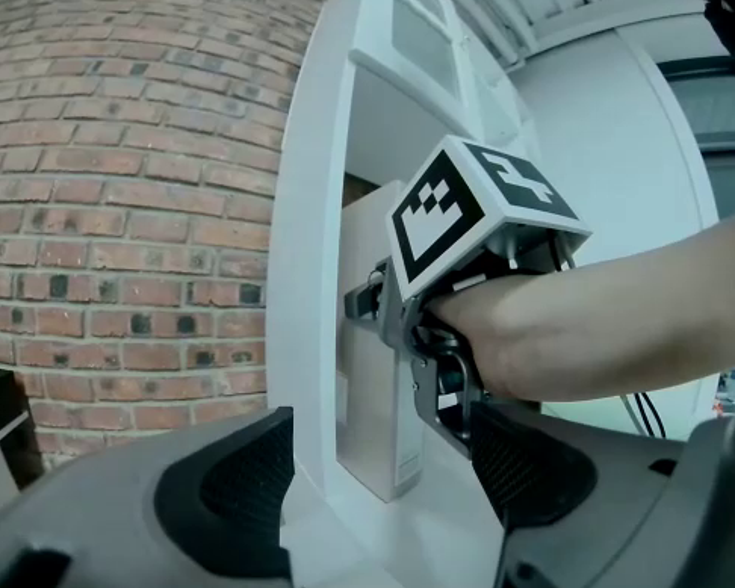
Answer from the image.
Question: Find the distance between the spot at (350, 139) and the camera.
Answer: 372 mm

Question: In this picture, how far from the camera is the spot at (498, 222)?
Answer: 89 mm

Question: What's the depth to the spot at (409, 351)?
Answer: 135 mm

